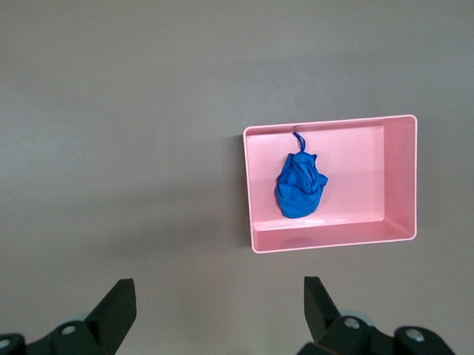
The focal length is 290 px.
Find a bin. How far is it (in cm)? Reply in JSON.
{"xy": [400, 177], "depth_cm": 57.6}
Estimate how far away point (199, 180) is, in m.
0.623
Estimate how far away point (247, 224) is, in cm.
63.9
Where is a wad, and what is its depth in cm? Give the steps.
Location: (299, 186)
Endpoints: (289, 217), (311, 154)
Apparent span = sqrt((311 - 289)**2 + (217 - 154)**2) = 67 px
Real span ~ 14.3 cm
Depth = focal length * real span / apparent span = 290 * 14.3 / 67 = 61.9 cm
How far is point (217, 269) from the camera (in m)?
0.654
